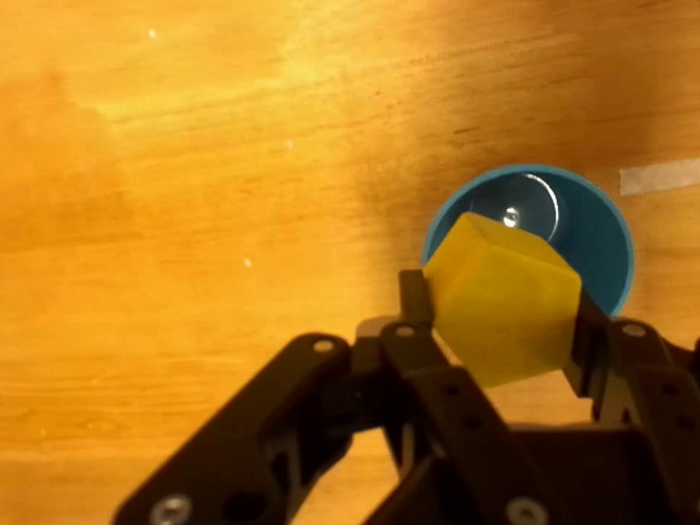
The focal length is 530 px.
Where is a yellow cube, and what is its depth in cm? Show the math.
Position in the image: (503, 283)
Edges: (444, 240), (563, 364)
Span in pixels = sqrt((563 - 444)^2 + (364 - 240)^2) = 172 px
True span: about 4.9 cm
Distance = focal length * true span / span in pixels = 530 * 4.9 / 172 = 15.1 cm
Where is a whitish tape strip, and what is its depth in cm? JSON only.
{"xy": [678, 173], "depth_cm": 26.8}
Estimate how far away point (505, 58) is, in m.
0.266
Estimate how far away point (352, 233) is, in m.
0.306
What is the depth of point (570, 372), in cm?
14.7
